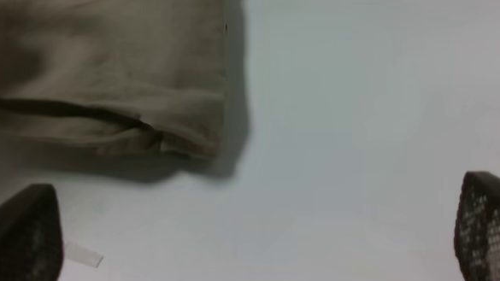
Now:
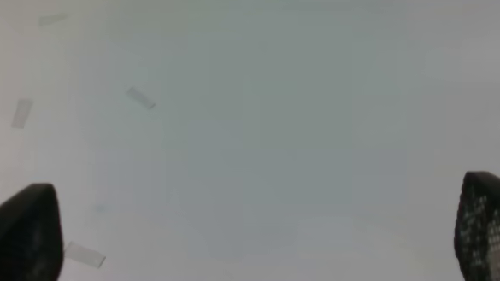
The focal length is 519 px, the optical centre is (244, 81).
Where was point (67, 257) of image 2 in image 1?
[66, 257]
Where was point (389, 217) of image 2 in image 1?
[388, 217]
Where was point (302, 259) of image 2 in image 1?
[302, 259]
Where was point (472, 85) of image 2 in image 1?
[471, 85]
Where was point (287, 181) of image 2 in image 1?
[286, 181]
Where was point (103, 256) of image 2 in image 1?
[102, 256]
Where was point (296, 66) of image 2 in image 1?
[295, 65]
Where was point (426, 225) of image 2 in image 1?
[425, 226]
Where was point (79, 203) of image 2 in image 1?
[77, 203]
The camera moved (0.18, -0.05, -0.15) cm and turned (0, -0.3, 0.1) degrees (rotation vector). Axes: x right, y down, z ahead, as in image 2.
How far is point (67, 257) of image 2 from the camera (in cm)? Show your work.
In image 1: (66, 257)
Lens distortion: small
With the camera's turn undone = (66, 257) rotated by (0, 0.3, -0.1) degrees = (69, 257)
Shift in x = 69 - 67 = 2 px, too small to triangulate
Depth by eye: about 37.9 cm
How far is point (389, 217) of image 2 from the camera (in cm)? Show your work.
In image 1: (388, 217)
Lens distortion: small
With the camera's turn undone = (388, 217) rotated by (0, 0.3, -0.1) degrees = (391, 217)
Shift in x = 391 - 389 = 2 px, too small to triangulate
Depth by eye: about 39.8 cm
